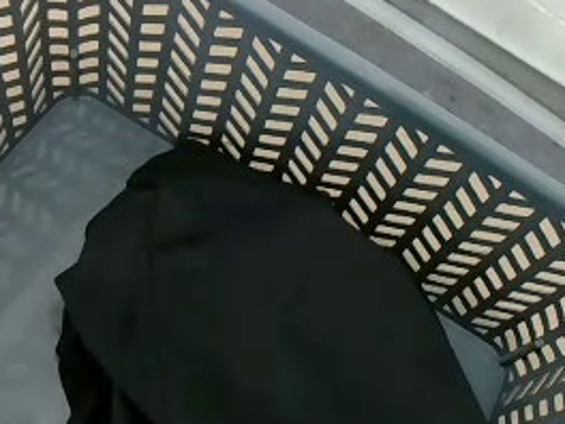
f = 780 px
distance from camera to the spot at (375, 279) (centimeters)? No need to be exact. 28
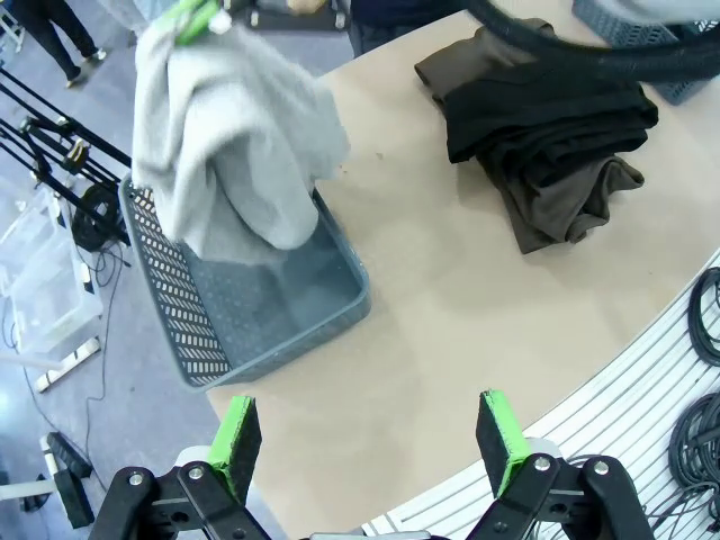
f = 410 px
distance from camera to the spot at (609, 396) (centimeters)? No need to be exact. 56
